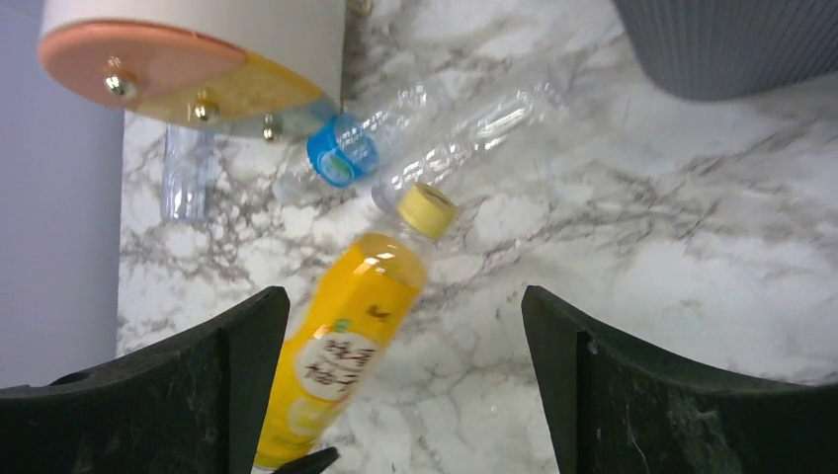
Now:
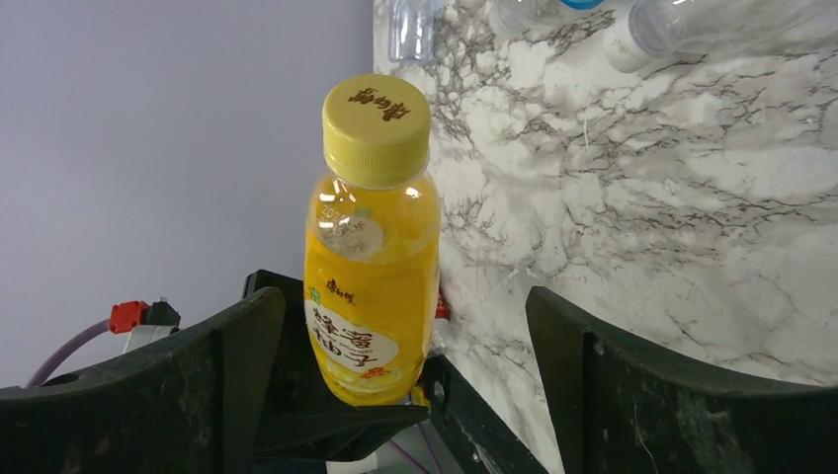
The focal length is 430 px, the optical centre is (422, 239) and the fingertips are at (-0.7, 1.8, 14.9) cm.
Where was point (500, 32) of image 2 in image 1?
[280, 197]
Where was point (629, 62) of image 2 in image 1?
[376, 216]
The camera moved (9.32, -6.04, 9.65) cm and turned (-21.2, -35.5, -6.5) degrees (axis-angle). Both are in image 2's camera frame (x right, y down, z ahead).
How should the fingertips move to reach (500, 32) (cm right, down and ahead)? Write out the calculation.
Same point in image 1: (280, 197)
Lens distortion: small
With the camera's turn undone = (280, 197) rotated by (21.2, 35.5, 6.5) degrees = (575, 15)
Parallax in x = 575 - 500 = 75 px
Pixels from centre = 575 - 422 = 153 px
Depth = (focal length * move right - pixels from centre * move ahead) / parallax = (430 * 9.32 - 153 * 9.65) / 75 = (4007.6 - 1476.45) / 75 = 2531.15 / 75 = 33.7 cm
Right of the camera: about 6.2 cm
Down from the camera: about -16.5 cm
From the fingertips = (right, down, depth) - fingertips = (6.2, -16.5, 33.7) - (-0.7, 1.8, 14.9) = (6.9, -18.3, 18.8) cm
If I closed now, would that point be between the fingertips? no
